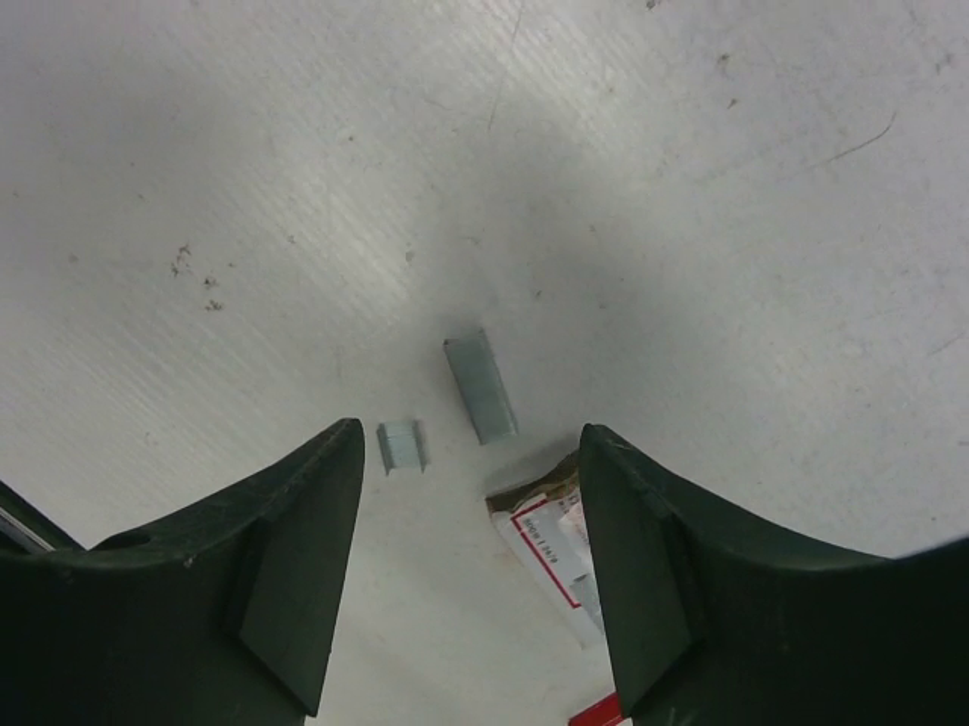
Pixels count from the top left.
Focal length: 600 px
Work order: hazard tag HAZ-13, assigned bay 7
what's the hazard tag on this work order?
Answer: HAZ-13
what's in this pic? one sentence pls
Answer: A gripper's two dark jaws over a scuffed, pale surface with two small grey rectangular pieces and a partly hidden item with white and red printing.
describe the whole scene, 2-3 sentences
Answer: The camera looks at a pale, scratched surface dotted with dark specks, with two dark gripper jaws coming in from the bottom corners. Two small grey pieces, one longer than the other, lie near the middle. A white item with red edging and a brown end is partly hidden behind the right jaw, and a bit of something red shows at the bottom edge.
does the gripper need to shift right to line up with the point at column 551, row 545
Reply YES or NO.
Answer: YES.
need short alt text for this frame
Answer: Gripper jaws above small grey pieces on a scuffed surface
